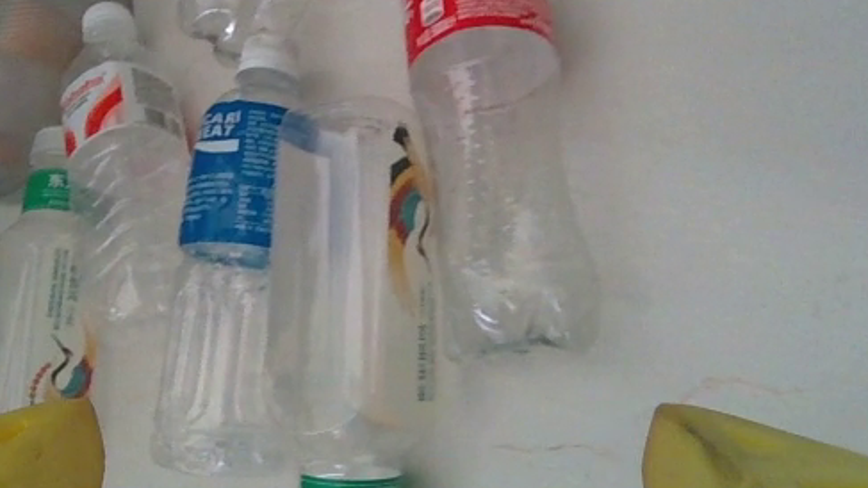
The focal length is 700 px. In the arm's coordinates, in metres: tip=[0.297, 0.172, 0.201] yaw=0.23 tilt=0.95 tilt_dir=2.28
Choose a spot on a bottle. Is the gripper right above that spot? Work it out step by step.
Bottle: pixel (519, 280)
Where the gripper would land: (665, 438)
Offset right in the image ≈ -0.030 m
Offset up in the image ≈ 0.050 m
Image right, in the arm's axes = (cos(yaw), sin(yaw)) = (cos(0.23), sin(0.23)) = (0.974, 0.228)
Image up, in the arm's axes = (-sin(yaw), cos(yaw)) = (-0.228, 0.974)
Move = offset right · image right + offset up · image up = -0.030 · (0.974, 0.228) + 0.050 · (-0.228, 0.974) = (-0.041, 0.042) m
Goal = tip + move = (0.297, 0.172) + (-0.041, 0.042) = (0.256, 0.214) m
Length of the move = √((-0.041)² + 0.042²) = 0.059 m
Lined up (within 0.02 m)? 0.059 ≥ 0.02, so no
